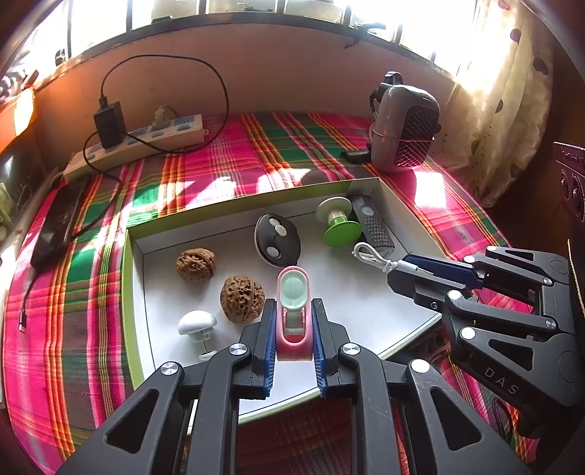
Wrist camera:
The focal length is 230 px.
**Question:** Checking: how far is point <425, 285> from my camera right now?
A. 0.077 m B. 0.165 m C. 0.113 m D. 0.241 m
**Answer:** C.

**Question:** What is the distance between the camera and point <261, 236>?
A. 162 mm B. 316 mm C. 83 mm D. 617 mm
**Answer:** A.

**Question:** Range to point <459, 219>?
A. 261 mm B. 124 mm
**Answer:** A.

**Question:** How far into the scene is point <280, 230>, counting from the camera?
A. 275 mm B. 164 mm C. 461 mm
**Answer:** B.

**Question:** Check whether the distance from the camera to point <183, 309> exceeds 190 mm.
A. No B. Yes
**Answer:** A.

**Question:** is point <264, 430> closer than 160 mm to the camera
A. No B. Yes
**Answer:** B.

